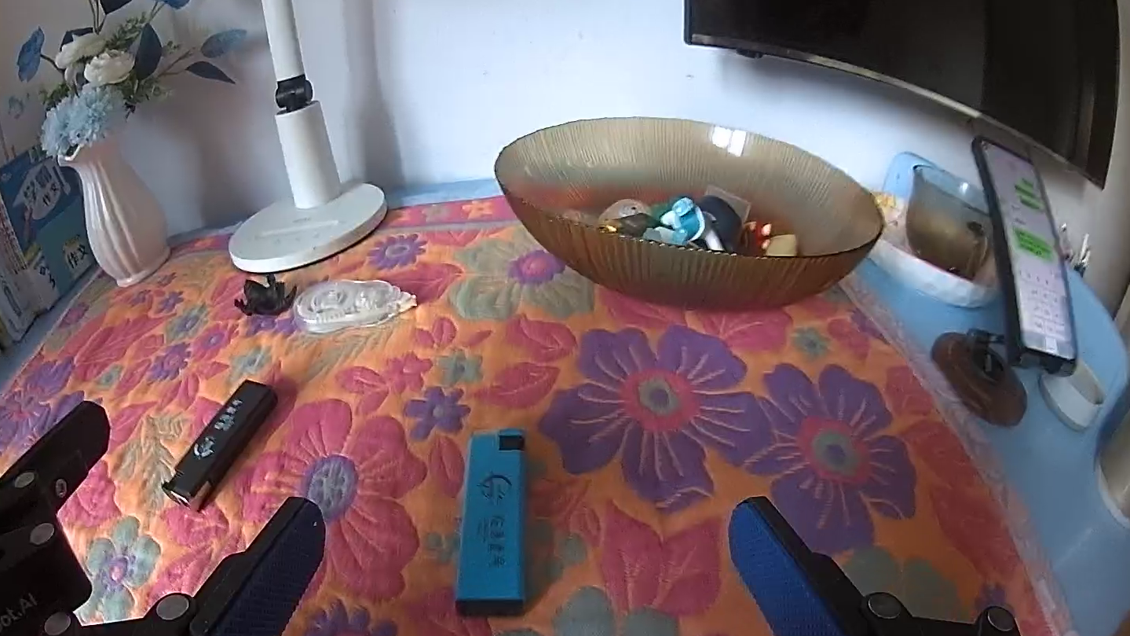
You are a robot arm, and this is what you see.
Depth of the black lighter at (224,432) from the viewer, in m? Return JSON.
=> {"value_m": 0.213}
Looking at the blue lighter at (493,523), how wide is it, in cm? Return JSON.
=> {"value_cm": 2.4}
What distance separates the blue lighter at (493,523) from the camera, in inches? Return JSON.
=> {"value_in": 6.8}
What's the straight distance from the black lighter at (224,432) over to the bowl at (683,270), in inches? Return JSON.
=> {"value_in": 9.6}
